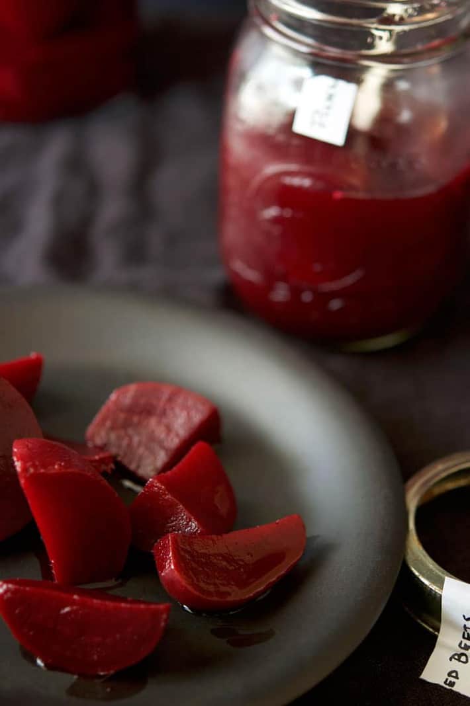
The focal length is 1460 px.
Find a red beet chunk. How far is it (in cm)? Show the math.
Position in the image: (228, 564)
Endpoints: (160, 580), (304, 544)
Apparent size = √((304 - 160)² + (580 - 544)²) = 148 px
Physical size ≈ 4.1 cm
Depth = focal length · physical size / apparent size = 1460 · 4.1 / 148 = 40.4 cm
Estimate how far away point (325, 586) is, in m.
0.41
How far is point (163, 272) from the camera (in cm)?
59.8
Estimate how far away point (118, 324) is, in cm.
51.0
